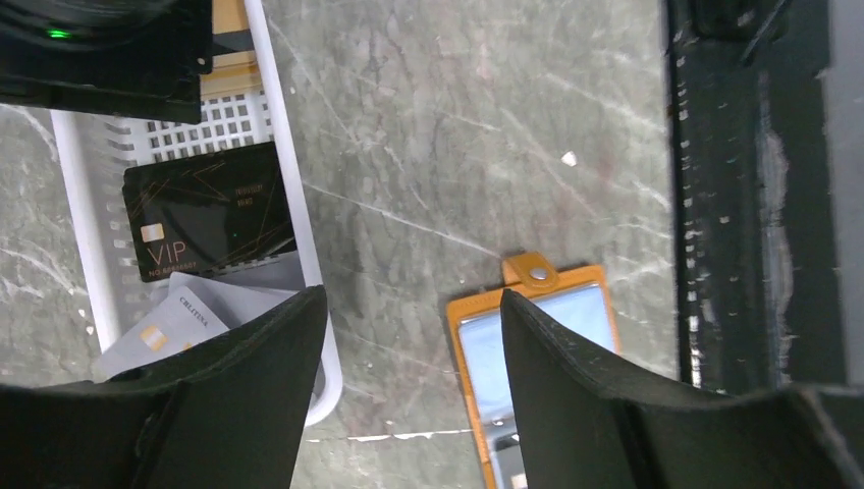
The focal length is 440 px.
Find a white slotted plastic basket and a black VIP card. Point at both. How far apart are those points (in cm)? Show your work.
White slotted plastic basket: pixel (106, 145), depth: about 24.2 cm
Black VIP card: pixel (205, 201), depth: about 24.4 cm
Gap across the image: about 6.3 cm
Depth gap = 24.4 - 24.2 = 0.2 cm
Total distance = sqrt(gap across the image^2 + depth gap^2) = sqrt(6.3^2 + 0.2^2) = 6.3 cm
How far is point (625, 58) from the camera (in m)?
0.303
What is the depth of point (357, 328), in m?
0.266
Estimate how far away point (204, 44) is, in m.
0.171
